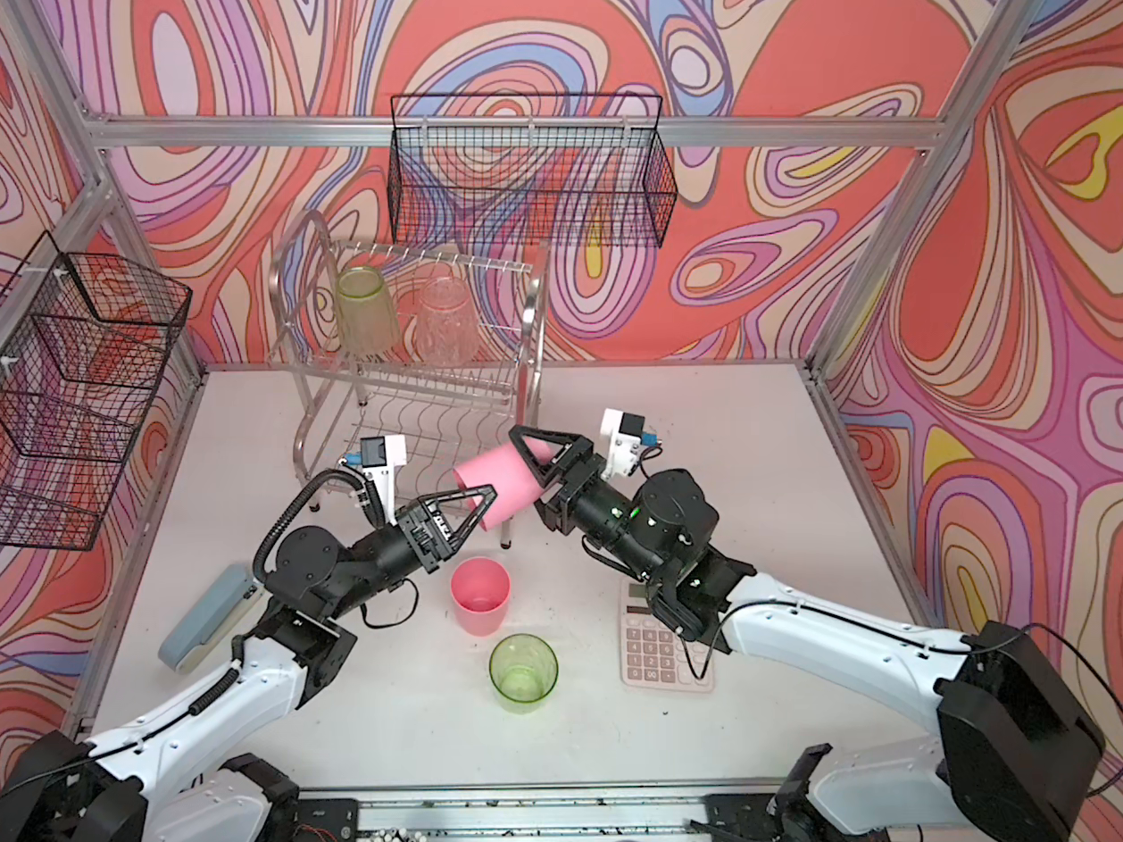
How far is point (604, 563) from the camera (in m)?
0.668
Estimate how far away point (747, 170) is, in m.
1.009
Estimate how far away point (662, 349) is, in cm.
127.7
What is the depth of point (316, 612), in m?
0.594
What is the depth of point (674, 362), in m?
1.281
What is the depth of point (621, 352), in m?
1.270
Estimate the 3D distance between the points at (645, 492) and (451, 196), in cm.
64.4
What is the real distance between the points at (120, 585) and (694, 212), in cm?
107.4
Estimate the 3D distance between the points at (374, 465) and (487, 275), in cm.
58.9
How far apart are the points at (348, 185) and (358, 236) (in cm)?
8.7
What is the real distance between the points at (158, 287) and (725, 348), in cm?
99.6
